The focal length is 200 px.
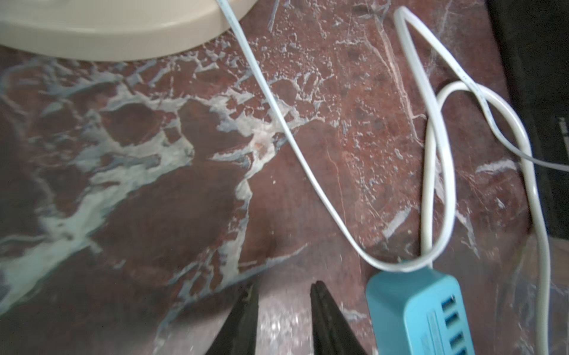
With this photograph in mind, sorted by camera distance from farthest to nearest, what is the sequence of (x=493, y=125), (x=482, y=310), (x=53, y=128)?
(x=493, y=125)
(x=482, y=310)
(x=53, y=128)

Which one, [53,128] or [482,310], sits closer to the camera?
[53,128]

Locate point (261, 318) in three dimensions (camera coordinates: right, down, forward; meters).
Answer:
(-0.013, 0.077, 0.116)

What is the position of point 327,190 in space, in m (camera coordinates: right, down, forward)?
(0.030, 0.009, 0.135)

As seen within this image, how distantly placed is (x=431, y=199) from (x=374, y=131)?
69 millimetres

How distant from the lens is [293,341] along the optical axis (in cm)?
12.1

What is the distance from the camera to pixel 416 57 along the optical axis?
168 mm

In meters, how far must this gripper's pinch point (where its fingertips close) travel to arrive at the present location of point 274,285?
0.028

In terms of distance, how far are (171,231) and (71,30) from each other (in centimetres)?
9.0

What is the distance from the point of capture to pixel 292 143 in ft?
0.424

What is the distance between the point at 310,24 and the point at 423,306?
0.185m

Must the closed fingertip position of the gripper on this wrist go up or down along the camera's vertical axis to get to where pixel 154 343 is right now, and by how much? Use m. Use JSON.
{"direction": "down", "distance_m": 0.028}

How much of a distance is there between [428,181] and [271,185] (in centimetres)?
12.9

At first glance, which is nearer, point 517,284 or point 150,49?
point 150,49

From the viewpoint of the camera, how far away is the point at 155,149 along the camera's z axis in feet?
0.343

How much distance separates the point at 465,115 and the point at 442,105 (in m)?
0.038

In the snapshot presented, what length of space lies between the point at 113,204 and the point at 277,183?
8.5 cm

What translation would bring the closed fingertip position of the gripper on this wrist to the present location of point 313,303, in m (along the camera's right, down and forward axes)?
(0.014, 0.007, 0.001)

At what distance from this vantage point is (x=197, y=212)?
10.9 centimetres

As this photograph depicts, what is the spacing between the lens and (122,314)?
9.5 cm

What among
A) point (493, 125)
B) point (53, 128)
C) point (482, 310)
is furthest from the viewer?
point (493, 125)

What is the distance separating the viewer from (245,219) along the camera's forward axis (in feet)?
0.383

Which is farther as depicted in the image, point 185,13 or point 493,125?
point 493,125

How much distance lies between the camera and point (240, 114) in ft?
0.394

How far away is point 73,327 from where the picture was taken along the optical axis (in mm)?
90

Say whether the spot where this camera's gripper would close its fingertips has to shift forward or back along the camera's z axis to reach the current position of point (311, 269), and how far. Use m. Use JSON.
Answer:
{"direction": "forward", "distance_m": 0.033}

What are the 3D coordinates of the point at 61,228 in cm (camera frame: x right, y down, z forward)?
(-10.2, 2.2, 9.1)
